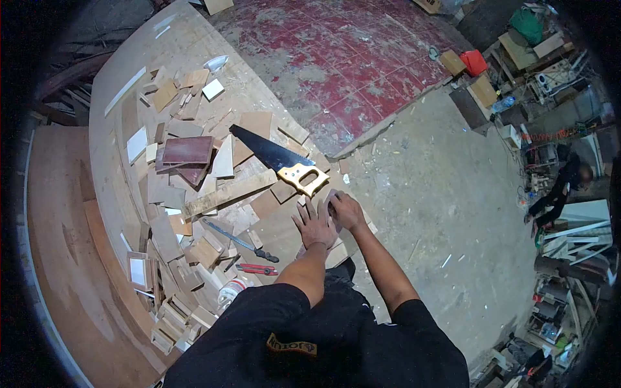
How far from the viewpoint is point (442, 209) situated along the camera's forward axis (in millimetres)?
1515

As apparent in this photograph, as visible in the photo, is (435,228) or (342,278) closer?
(342,278)

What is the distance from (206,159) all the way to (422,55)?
2.067m

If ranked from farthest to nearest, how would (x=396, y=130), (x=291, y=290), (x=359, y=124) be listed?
1. (x=396, y=130)
2. (x=359, y=124)
3. (x=291, y=290)

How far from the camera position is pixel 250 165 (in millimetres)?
678

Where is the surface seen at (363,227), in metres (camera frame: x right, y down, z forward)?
(0.125, 0.081, 0.583)

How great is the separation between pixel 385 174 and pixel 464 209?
938 mm

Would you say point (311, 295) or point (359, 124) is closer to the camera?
point (311, 295)

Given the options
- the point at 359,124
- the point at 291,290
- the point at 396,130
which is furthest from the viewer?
the point at 396,130

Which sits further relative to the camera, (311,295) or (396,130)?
(396,130)

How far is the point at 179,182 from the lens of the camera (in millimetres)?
649

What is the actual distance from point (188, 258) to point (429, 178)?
1.711 meters

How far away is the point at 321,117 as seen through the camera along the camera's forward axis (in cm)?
132.0

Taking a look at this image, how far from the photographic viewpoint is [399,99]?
138.0 cm

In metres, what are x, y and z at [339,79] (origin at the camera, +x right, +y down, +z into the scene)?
(0.142, -0.945, 1.337)

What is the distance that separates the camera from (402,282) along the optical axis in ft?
1.395

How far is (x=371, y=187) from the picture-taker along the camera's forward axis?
146.5 cm

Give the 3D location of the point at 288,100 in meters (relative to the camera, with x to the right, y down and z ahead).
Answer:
(-0.241, -0.736, 1.323)

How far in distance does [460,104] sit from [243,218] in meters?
2.145

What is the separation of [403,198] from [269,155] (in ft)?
3.815

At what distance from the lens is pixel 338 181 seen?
69.4cm

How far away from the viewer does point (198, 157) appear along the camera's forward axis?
0.583 metres

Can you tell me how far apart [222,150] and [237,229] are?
0.293 m
